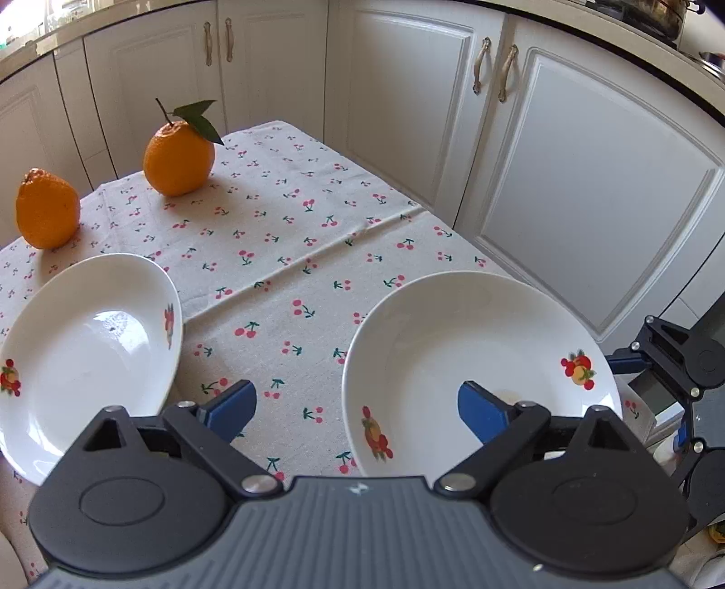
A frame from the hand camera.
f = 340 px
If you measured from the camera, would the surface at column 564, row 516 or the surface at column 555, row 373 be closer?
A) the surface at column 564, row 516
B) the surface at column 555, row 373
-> A
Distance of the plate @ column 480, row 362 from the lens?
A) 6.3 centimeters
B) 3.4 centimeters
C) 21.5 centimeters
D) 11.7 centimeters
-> C
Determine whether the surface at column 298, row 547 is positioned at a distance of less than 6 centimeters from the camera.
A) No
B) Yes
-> B
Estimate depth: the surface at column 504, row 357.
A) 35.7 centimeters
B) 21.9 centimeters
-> B
